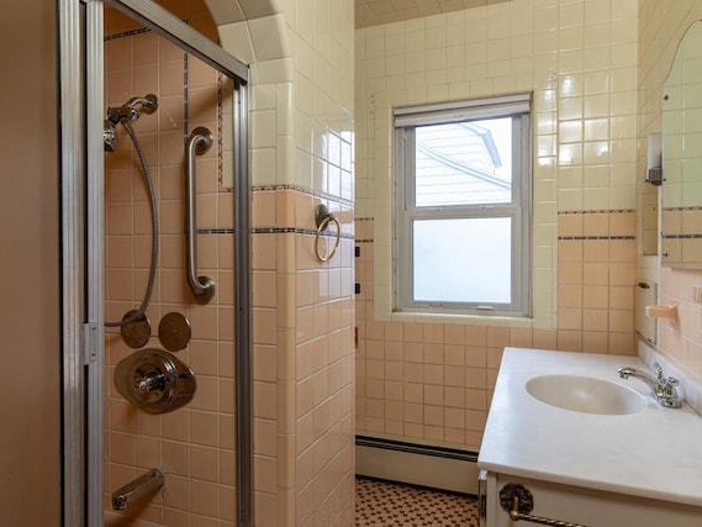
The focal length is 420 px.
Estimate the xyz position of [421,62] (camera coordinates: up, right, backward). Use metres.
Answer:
(1.14, 0.40, -2.39)

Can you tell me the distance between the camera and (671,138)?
1497mm

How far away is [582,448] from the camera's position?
1053 millimetres

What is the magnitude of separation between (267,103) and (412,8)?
4.79 feet

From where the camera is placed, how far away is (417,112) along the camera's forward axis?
245 centimetres

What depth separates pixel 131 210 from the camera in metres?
1.50

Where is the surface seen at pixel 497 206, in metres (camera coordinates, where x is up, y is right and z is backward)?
(0.32, 0.82, -2.37)

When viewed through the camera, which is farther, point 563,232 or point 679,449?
point 563,232

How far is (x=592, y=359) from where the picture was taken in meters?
1.92

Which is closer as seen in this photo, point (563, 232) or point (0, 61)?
point (0, 61)

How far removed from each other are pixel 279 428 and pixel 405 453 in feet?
4.52

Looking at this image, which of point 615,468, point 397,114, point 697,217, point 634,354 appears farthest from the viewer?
point 397,114

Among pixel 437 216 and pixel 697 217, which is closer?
pixel 697 217

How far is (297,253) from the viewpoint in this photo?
1.30 metres

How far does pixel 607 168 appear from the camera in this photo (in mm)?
2060

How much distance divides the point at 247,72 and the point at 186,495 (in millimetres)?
1372

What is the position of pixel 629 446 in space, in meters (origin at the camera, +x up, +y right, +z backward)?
(-0.46, 0.71, -1.07)

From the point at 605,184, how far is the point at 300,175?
1602mm

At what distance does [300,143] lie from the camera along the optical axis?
4.30 ft

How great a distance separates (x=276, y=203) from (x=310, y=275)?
10.2 inches

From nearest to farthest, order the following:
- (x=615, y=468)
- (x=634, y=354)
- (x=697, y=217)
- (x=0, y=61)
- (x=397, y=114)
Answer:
1. (x=0, y=61)
2. (x=615, y=468)
3. (x=697, y=217)
4. (x=634, y=354)
5. (x=397, y=114)

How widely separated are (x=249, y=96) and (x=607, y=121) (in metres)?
1.74

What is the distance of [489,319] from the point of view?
2.28 m
